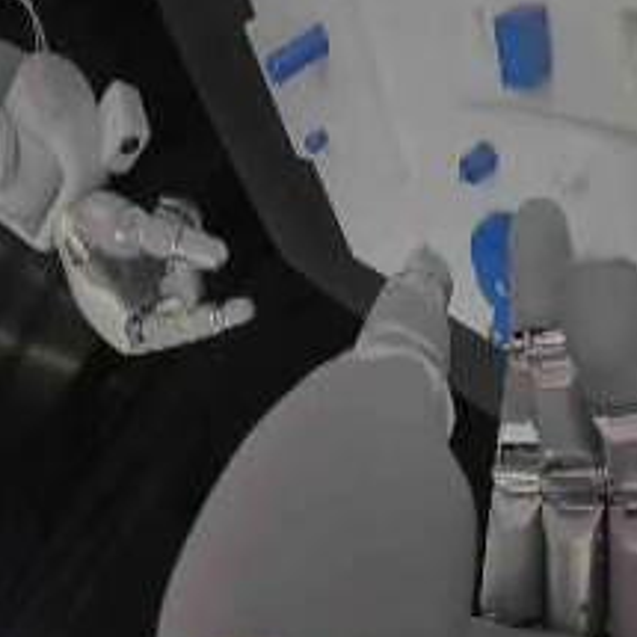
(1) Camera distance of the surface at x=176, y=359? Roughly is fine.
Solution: Estimated at 130 centimetres.
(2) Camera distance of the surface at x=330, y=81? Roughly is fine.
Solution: Estimated at 25 centimetres.
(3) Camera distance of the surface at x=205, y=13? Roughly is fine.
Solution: Estimated at 36 centimetres.
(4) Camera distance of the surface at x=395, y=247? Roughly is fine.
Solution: Estimated at 30 centimetres.
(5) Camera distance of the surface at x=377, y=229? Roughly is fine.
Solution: Estimated at 30 centimetres.
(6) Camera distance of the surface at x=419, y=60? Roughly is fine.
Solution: Estimated at 19 centimetres.
